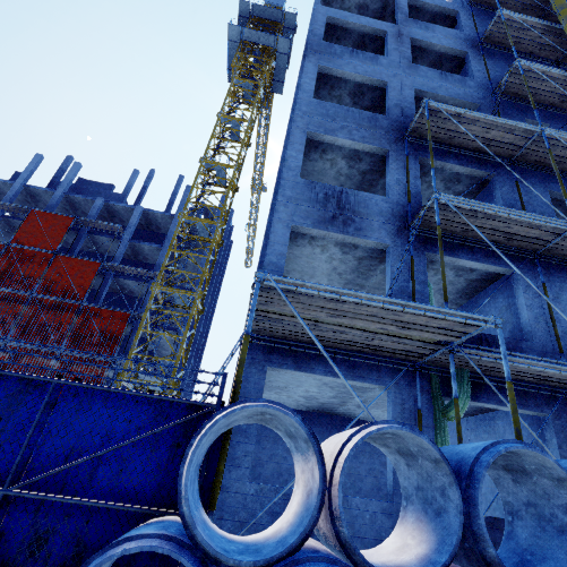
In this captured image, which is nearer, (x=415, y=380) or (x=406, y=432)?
(x=406, y=432)

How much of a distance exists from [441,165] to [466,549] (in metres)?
11.8

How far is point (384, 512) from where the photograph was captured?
292 inches

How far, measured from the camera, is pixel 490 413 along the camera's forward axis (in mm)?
11451

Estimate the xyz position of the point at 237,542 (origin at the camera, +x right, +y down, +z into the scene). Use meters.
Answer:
(-0.41, 2.36, 3.58)

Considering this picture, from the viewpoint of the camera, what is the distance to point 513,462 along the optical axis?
3957 mm

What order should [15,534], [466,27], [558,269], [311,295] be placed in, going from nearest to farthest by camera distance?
[15,534] → [311,295] → [558,269] → [466,27]

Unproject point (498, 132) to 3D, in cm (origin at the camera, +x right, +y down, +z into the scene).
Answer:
(727, -509, 1148)

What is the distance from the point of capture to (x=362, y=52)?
14.5 meters

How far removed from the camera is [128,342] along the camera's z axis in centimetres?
3191

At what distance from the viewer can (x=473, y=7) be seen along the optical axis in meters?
18.1

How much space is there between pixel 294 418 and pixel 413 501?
1.87m

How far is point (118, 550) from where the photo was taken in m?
2.84

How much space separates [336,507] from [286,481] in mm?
12811

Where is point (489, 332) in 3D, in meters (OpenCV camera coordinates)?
(6.97, 1.60, 12.06)

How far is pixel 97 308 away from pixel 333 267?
81.5ft

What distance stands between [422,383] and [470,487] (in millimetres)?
5533

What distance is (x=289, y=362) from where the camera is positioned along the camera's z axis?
8.44m

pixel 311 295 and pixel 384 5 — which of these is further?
pixel 384 5

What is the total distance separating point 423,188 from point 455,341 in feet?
29.5

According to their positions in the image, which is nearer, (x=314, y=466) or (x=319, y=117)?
(x=314, y=466)

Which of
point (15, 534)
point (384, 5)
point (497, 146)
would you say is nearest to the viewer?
point (15, 534)

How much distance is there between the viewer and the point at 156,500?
4.28 m
